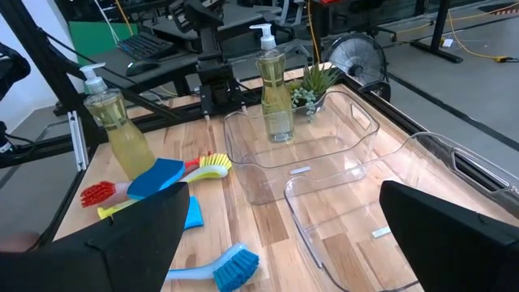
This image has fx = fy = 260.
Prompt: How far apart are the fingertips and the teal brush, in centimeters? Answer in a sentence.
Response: The teal brush is 28.0 centimeters away.

